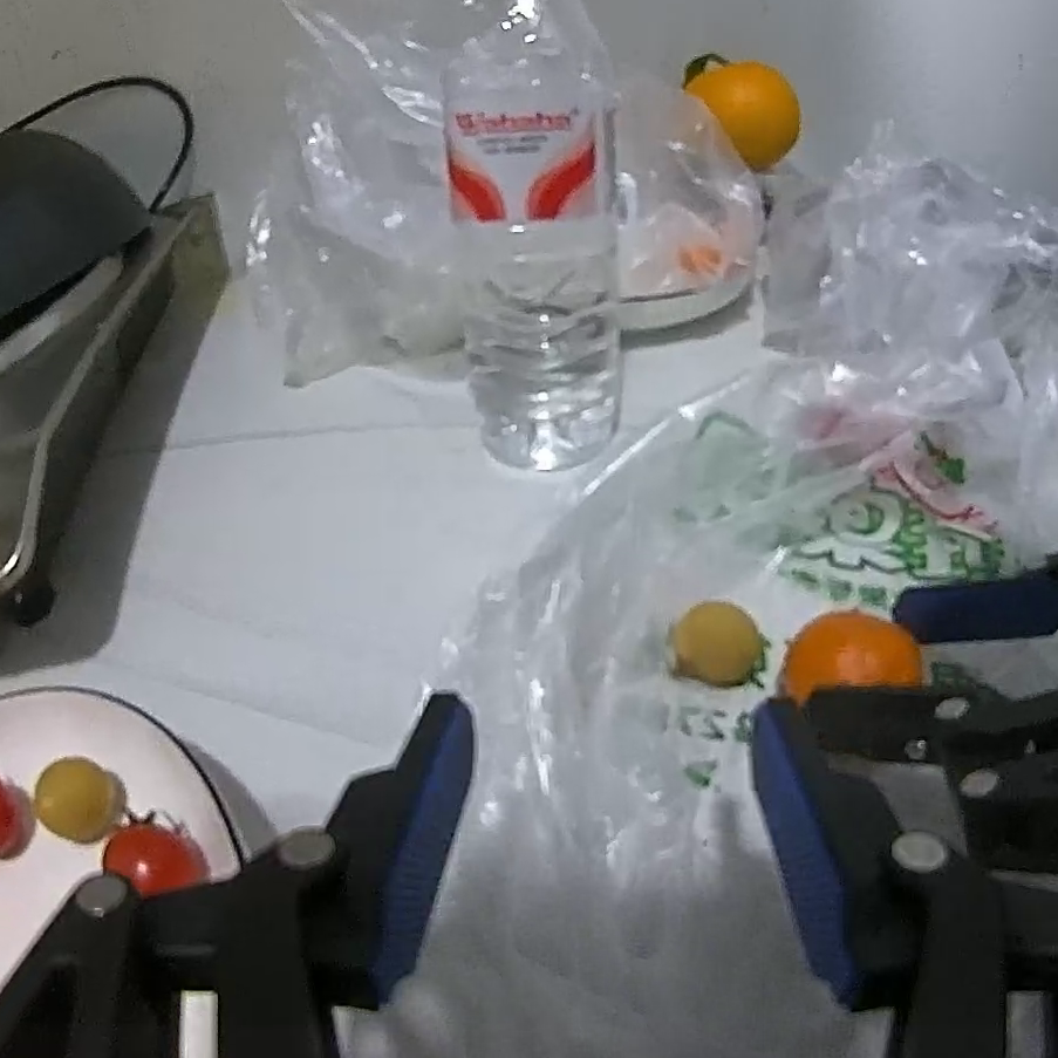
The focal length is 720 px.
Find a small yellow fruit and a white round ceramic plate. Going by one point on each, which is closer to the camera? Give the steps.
Small yellow fruit: pixel (717, 643), depth ≈ 21.1 cm
White round ceramic plate: pixel (8, 738), depth ≈ 16.6 cm
Depths: 16.6 < 21.1
Closer to the camera: white round ceramic plate
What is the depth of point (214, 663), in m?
0.23
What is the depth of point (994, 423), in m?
0.25
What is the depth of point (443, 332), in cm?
37.4
